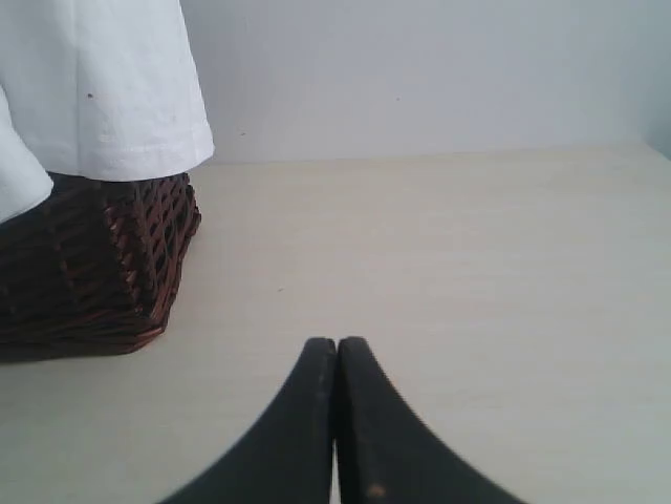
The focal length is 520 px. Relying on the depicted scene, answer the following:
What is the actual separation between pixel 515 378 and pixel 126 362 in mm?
266

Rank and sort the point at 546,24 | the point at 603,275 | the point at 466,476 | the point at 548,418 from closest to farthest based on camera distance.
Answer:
the point at 466,476
the point at 548,418
the point at 603,275
the point at 546,24

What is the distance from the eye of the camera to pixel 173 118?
34.4 cm

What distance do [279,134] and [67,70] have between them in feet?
1.21

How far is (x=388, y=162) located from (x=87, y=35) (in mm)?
414

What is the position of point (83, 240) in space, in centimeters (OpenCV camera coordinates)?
(-17.0, 0.7, 35.2)

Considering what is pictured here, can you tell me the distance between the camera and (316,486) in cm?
6.4

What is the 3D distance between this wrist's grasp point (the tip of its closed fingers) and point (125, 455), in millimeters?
240

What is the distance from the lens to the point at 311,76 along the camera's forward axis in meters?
0.61

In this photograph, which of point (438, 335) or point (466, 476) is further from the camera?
point (438, 335)

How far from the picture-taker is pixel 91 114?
0.30 m

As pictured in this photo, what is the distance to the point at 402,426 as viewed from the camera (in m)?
0.08

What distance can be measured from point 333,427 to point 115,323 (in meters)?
0.32

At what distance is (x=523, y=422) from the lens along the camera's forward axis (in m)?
0.31

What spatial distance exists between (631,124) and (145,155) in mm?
573

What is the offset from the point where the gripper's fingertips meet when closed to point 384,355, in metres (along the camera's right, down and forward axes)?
(0.035, 0.055, 0.241)

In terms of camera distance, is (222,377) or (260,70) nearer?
(222,377)

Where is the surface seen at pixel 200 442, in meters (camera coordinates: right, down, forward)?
(-0.078, 0.124, 0.306)

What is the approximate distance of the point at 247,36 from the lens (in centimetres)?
58.3

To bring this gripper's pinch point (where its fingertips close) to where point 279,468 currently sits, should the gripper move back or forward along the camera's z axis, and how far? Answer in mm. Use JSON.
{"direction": "back", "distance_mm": 52}

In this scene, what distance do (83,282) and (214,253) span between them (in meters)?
0.14

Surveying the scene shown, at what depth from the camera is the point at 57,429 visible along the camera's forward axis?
0.32 meters

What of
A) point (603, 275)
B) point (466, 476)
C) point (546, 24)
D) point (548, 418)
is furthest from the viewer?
point (546, 24)

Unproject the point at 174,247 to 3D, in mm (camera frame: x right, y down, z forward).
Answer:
(-139, 14, 452)

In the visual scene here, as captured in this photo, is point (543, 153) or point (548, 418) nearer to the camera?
point (548, 418)

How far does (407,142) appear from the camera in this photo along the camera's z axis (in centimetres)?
65.1

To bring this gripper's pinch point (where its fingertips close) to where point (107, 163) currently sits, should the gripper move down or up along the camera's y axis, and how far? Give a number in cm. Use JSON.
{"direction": "up", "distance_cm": 7.3}
